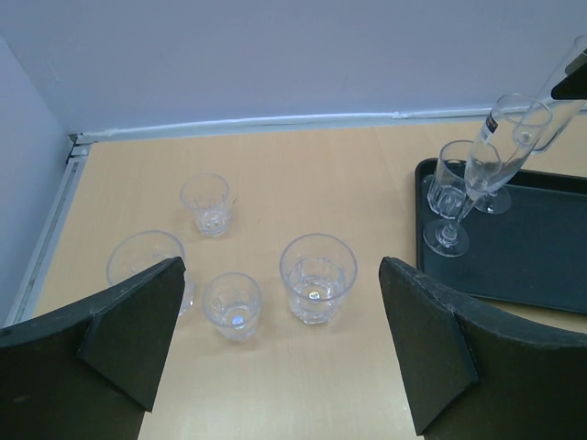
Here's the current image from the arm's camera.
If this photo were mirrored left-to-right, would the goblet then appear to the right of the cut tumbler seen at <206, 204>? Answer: no
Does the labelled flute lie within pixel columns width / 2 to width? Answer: yes
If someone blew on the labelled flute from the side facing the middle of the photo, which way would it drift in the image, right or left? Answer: right
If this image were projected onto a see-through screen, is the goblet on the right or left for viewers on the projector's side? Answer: right
